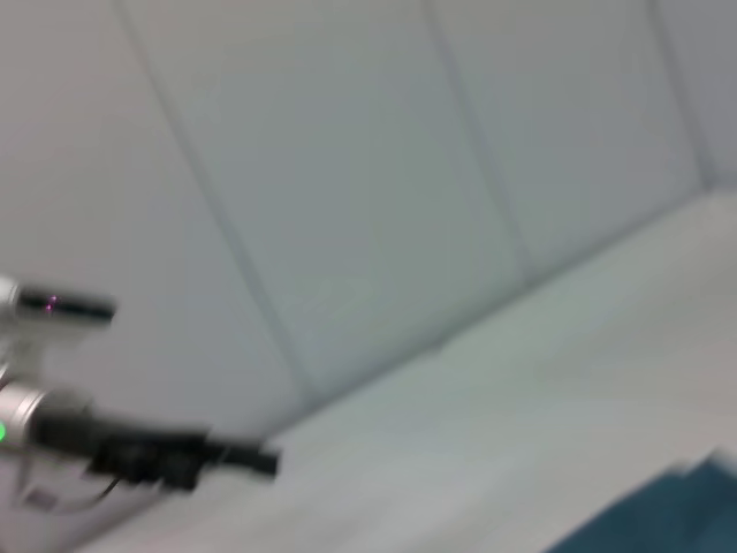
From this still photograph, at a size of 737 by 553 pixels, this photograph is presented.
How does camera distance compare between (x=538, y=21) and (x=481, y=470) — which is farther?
(x=538, y=21)

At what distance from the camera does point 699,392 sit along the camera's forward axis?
59.3 cm

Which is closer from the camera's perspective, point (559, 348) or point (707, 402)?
point (707, 402)

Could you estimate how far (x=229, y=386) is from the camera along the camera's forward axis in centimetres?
85.8

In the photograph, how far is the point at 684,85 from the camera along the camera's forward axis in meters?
1.107

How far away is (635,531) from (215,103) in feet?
2.155

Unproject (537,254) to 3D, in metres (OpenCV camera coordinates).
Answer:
(0.241, -0.038, 1.041)

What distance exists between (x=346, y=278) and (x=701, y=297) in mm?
427

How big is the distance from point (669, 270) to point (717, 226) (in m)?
0.165

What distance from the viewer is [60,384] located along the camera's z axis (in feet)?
2.579

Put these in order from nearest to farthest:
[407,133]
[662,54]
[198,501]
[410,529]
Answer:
[410,529] < [198,501] < [407,133] < [662,54]

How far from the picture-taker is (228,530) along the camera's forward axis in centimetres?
68.6

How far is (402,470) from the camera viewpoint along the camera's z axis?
66.6cm

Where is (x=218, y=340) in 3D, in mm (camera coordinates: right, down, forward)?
(-191, 74, 852)

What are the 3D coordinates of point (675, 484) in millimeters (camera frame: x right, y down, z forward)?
(203, 138, 476)

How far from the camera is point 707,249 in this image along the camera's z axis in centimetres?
95.3

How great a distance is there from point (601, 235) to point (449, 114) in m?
0.312

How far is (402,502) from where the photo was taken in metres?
0.605

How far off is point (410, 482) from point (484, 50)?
64.4 centimetres

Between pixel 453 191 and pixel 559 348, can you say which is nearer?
pixel 559 348

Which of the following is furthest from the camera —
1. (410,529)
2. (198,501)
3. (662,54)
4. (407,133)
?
(662,54)

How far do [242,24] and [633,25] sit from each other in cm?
61.9

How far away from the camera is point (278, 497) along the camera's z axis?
71.8cm
